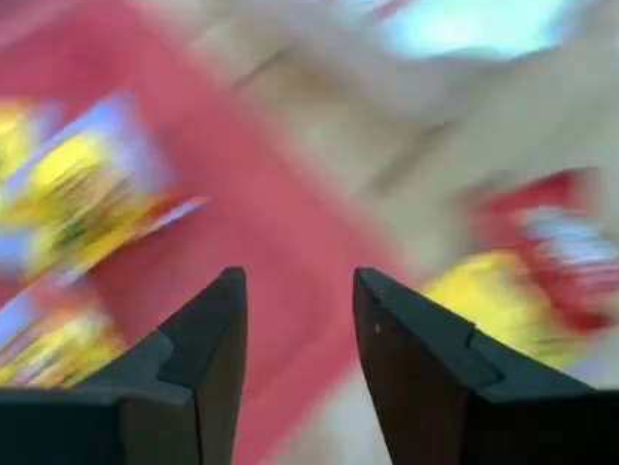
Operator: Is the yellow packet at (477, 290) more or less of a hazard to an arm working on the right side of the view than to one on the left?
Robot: more
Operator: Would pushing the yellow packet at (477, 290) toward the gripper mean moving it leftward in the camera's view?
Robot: yes
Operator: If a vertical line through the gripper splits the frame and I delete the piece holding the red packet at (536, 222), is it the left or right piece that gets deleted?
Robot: right
